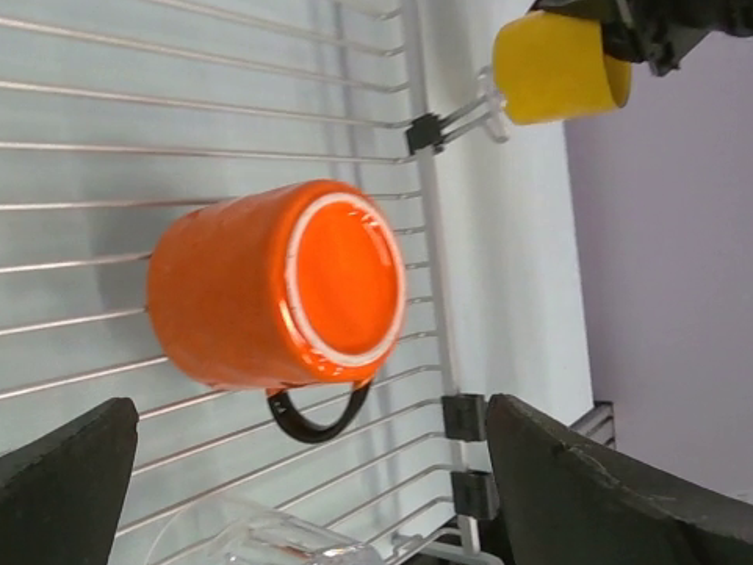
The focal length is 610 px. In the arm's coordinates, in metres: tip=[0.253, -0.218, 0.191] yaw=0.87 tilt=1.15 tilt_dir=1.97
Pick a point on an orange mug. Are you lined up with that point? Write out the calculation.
Orange mug: pixel (277, 285)
Going straight down, the gripper lands at: (29, 396)
Offset right in the image ≈ 0.040 m
Offset up in the image ≈ 0.040 m
Image right, in the arm's axes = (cos(yaw), sin(yaw)) = (cos(0.87), sin(0.87)) = (0.645, 0.764)
Image up, in the arm's axes = (-sin(yaw), cos(yaw)) = (-0.764, 0.645)
Move = offset right · image right + offset up · image up = 0.040 · (0.645, 0.764) + 0.040 · (-0.764, 0.645) = (-0.005, 0.056) m
Target = tip + move = (0.253, -0.218) + (-0.005, 0.056) = (0.248, -0.162) m
Distance to move = √((-0.005)² + 0.056²) = 0.056 m
Lined up (within 0.02 m)? 0.056 ≥ 0.02, so no
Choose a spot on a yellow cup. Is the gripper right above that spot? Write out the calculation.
Yellow cup: pixel (553, 69)
Going straight down, the gripper lands at: (29, 396)
Offset right in the image ≈ 0.329 m
Offset up in the image ≈ 0.235 m
Image right, in the arm's axes = (cos(yaw), sin(yaw)) = (cos(0.87), sin(0.87)) = (0.645, 0.764)
Image up, in the arm's axes = (-sin(yaw), cos(yaw)) = (-0.764, 0.645)
Move = offset right · image right + offset up · image up = 0.329 · (0.645, 0.764) + 0.235 · (-0.764, 0.645) = (0.033, 0.403) m
Target = tip + move = (0.253, -0.218) + (0.033, 0.403) = (0.286, 0.185) m
Distance to move = √(0.033² + 0.403²) = 0.404 m
Lined up (within 0.02 m)? 0.404 ≥ 0.02, so no
